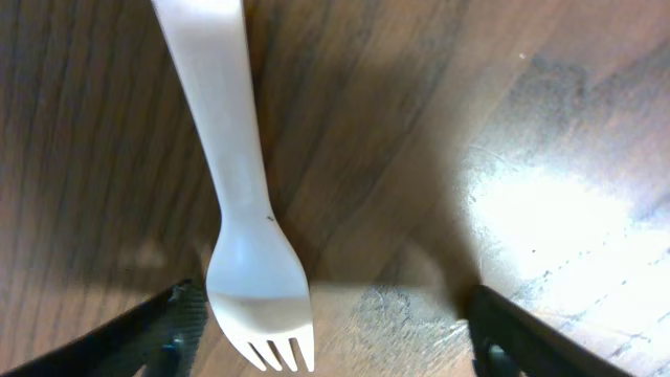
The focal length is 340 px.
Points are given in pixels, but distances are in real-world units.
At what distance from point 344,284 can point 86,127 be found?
0.078 m

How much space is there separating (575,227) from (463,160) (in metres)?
0.036

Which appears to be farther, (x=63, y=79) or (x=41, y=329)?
(x=41, y=329)

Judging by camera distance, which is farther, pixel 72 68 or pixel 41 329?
pixel 41 329

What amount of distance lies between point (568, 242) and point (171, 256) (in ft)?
0.353

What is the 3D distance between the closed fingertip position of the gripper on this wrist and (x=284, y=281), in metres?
0.020

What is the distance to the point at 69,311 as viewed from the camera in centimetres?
10.5

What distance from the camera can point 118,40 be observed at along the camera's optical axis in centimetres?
7.4

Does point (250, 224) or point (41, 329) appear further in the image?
point (41, 329)

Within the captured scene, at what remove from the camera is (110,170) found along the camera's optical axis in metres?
0.086

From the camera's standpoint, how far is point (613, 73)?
0.072 meters

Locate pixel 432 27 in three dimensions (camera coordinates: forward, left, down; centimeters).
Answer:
(7.1, -2.1, -3.3)

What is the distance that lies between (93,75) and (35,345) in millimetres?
95

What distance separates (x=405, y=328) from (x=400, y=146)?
0.184 feet

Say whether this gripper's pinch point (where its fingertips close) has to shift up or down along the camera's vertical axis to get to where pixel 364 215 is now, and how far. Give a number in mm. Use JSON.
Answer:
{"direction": "up", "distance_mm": 28}

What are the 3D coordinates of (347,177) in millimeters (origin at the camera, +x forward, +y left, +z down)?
(84, -4, -2)

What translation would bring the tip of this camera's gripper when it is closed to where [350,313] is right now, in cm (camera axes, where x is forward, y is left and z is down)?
(0.5, -0.6, 0.2)

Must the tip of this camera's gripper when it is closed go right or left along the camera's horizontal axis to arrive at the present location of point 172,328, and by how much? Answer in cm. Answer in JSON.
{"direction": "left", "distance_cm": 3.4}

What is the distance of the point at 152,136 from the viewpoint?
0.270 feet

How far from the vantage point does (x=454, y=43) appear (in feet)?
0.235

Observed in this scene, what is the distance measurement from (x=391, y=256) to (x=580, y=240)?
0.049 meters

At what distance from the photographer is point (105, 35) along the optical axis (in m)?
0.074

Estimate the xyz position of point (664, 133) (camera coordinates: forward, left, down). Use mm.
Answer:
(77, -75, -12)

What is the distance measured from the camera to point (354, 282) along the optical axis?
9.6cm

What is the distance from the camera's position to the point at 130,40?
2.92 inches
